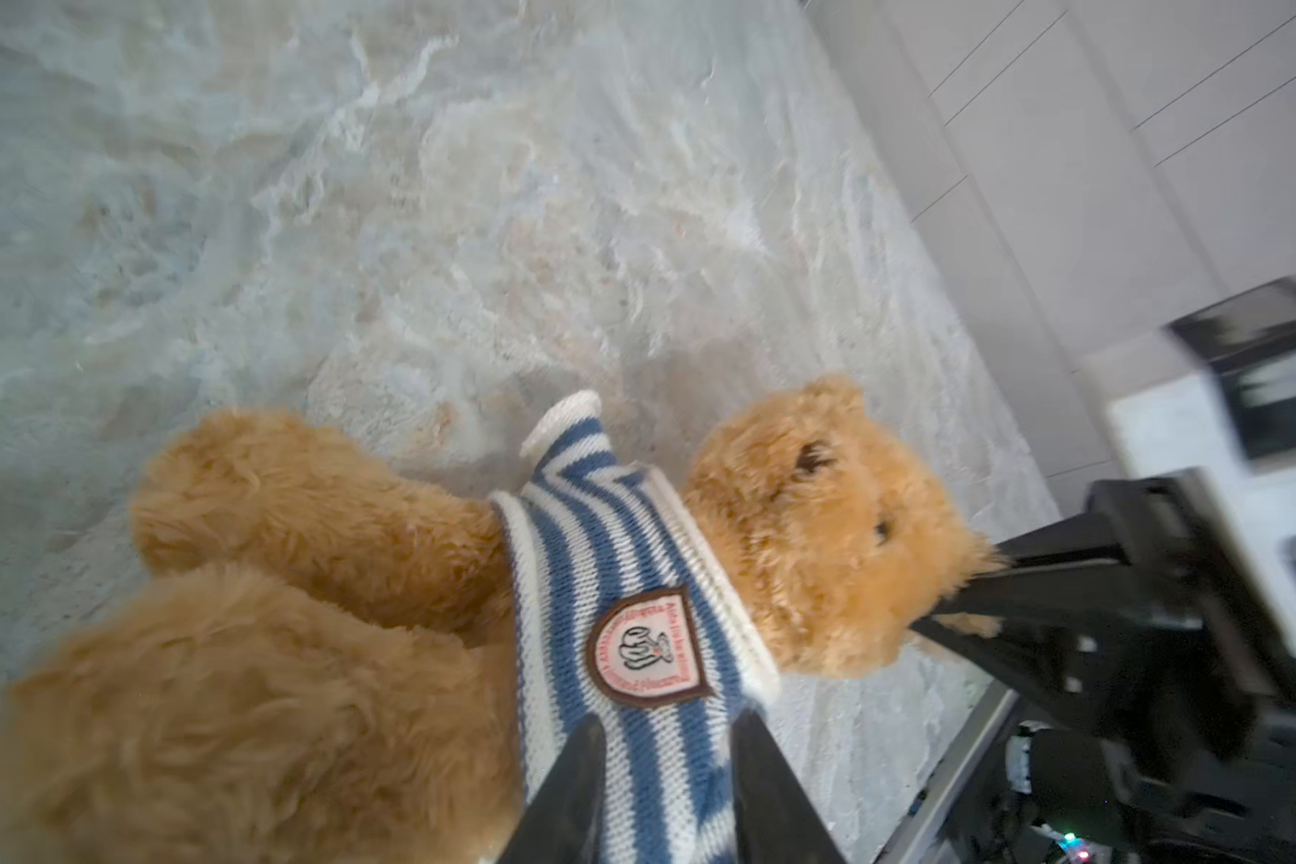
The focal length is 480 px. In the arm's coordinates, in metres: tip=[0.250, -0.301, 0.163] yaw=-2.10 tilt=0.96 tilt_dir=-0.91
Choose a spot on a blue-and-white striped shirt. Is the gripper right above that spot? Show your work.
Blue-and-white striped shirt: at (597, 561)
Spot straight below the gripper: (500, 704)
Offset right in the image ~ 0.007 m
Offset up in the image ~ 0.043 m
Image right, in the arm's axes = (cos(yaw), sin(yaw)) = (cos(-2.10), sin(-2.10)) = (-0.505, -0.863)
Image up, in the arm's axes = (-sin(yaw), cos(yaw)) = (0.863, -0.505)
Move = offset right * image right + offset up * image up = 0.007 * (-0.505, -0.863) + 0.043 * (0.863, -0.505) = (0.034, -0.028) m
Target = tip + move = (0.250, -0.301) + (0.034, -0.028) = (0.284, -0.329) m
Distance to move = sqrt(0.034**2 + (-0.028)**2) = 0.044 m
Lined up (within 0.02 m)? 0.044 >= 0.02, so no
